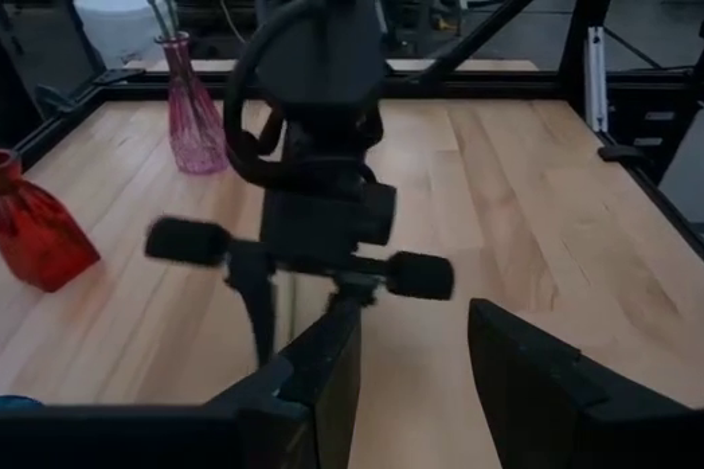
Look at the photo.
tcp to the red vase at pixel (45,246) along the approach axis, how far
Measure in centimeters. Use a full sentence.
The forward distance from the fingertips along the gripper's pointing direction to the red vase at pixel (45,246) is 24.2cm.
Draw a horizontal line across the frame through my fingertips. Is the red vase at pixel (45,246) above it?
Yes.
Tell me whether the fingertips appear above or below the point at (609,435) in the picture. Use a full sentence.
In the picture, the fingertips are above the point at (609,435).
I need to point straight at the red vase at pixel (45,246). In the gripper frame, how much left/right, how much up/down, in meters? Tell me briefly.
Move 0.293m left and 0.069m down.
